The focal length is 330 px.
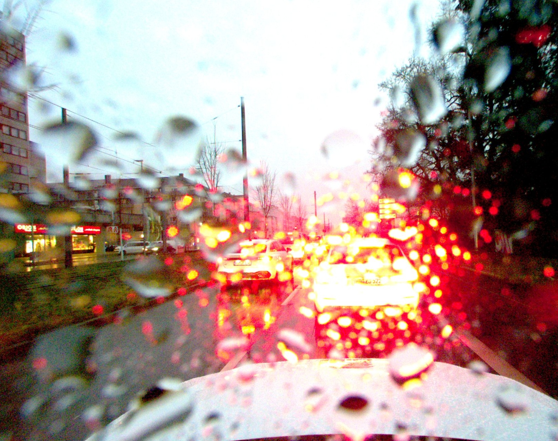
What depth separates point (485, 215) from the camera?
1308 centimetres

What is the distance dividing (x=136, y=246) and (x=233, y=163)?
4367 cm

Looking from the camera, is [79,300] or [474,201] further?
[474,201]

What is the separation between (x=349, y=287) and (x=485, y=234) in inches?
453

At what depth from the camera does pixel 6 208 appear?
139 ft

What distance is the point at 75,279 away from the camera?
14.2 metres

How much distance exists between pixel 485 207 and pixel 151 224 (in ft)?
213

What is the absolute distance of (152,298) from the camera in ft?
27.4

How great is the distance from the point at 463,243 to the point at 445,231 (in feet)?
7.54

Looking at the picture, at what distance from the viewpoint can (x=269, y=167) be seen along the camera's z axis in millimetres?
26325

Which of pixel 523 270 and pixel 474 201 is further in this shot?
pixel 474 201

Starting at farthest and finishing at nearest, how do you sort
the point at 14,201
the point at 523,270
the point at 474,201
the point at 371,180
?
the point at 14,201 > the point at 371,180 > the point at 474,201 > the point at 523,270

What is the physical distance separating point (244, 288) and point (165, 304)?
2.27m

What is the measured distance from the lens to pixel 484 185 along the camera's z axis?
13.6 meters

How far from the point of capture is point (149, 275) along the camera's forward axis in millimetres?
14481

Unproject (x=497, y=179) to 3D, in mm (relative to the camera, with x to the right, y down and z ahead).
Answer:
(8053, -1513, 10946)

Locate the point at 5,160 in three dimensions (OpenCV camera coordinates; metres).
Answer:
(-39.18, -8.55, 57.87)

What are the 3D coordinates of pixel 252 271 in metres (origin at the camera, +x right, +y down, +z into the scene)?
(-0.68, 1.48, 9.99)

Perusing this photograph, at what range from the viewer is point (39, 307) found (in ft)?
27.0

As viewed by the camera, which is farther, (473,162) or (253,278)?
(473,162)

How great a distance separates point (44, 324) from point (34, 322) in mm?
180

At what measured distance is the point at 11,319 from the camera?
6.66m

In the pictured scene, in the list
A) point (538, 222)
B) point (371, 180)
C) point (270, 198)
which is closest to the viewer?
point (538, 222)
